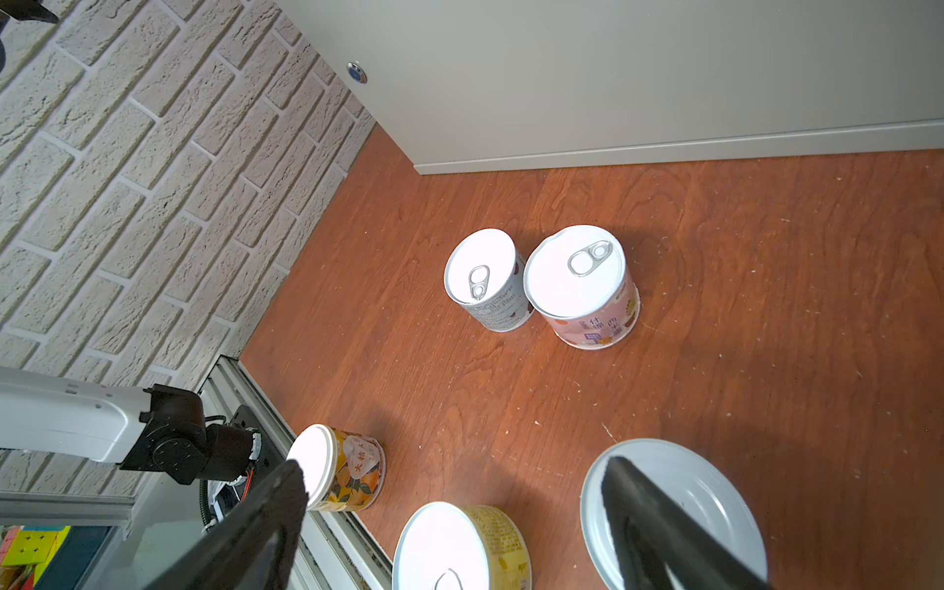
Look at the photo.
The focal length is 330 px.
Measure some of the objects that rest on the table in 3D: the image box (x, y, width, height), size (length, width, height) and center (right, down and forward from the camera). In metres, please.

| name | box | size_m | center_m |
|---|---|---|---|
| white can | [524, 225, 116, 125] | [0.074, 0.071, 0.062] | [0.092, -0.001, 0.273] |

